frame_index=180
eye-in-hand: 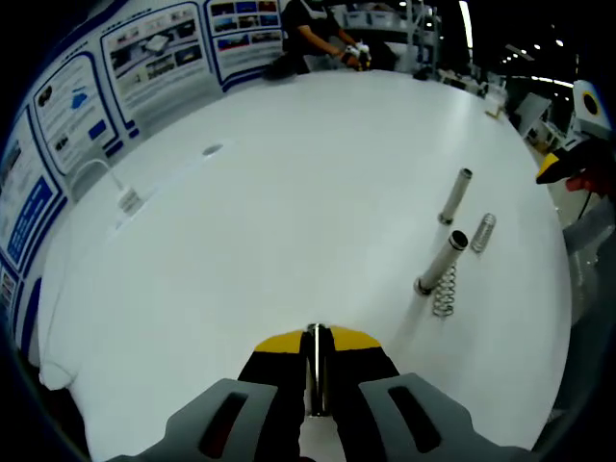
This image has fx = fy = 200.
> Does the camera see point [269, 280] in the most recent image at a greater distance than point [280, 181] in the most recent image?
no
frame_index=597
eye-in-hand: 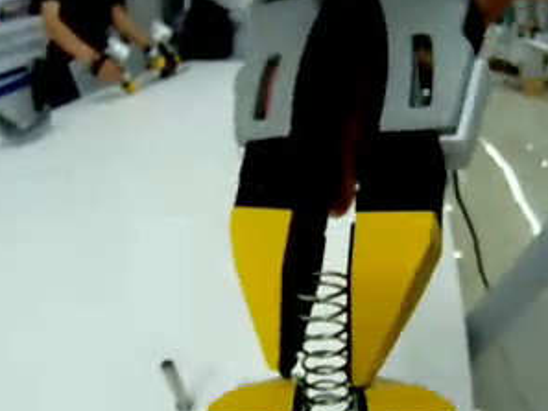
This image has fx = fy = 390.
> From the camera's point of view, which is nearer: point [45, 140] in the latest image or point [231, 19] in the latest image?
point [45, 140] in the latest image
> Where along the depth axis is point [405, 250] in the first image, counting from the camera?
6.0 inches
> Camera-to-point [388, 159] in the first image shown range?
9.4 inches
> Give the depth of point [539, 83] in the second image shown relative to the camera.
168.1 inches
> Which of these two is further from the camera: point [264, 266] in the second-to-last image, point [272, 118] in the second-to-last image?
point [272, 118] in the second-to-last image
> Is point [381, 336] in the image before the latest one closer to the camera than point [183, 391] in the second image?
yes
